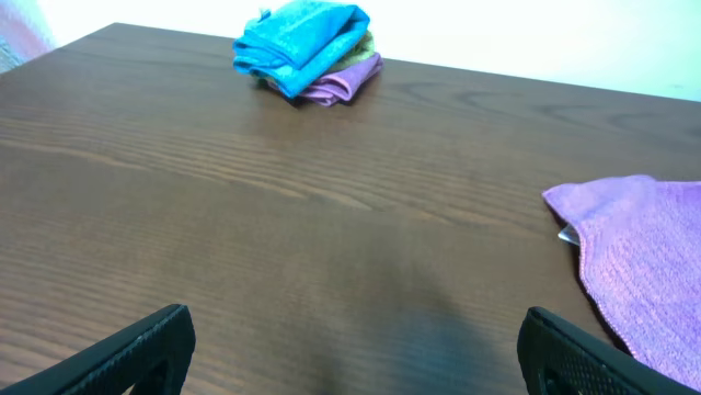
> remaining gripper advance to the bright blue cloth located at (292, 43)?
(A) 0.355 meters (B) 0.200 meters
(A) 0.355 meters
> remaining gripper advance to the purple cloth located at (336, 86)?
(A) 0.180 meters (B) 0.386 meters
(B) 0.386 meters
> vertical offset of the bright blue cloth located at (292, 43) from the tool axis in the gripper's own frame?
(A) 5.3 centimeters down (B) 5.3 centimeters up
(B) 5.3 centimeters up
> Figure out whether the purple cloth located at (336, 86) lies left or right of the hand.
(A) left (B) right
(A) left
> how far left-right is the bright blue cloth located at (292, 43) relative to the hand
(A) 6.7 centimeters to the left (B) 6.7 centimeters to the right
(A) 6.7 centimeters to the left
